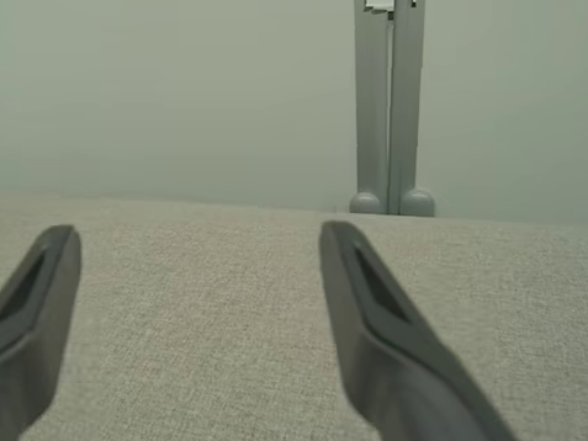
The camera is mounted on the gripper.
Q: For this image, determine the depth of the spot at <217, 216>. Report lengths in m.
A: Looking through the camera, the spot at <217, 216> is about 0.471 metres away.
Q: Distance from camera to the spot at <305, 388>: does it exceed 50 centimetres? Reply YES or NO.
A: NO
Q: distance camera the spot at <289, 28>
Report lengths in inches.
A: From where the picture was taken, the spot at <289, 28> is about 26.9 inches away.
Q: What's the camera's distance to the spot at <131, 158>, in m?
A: The spot at <131, 158> appears at a camera distance of 0.790 metres.
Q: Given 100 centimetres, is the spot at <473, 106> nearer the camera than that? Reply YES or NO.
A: YES
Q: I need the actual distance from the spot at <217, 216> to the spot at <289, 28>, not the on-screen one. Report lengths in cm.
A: The segment joining the spot at <217, 216> and the spot at <289, 28> has a length of 30.6 centimetres.
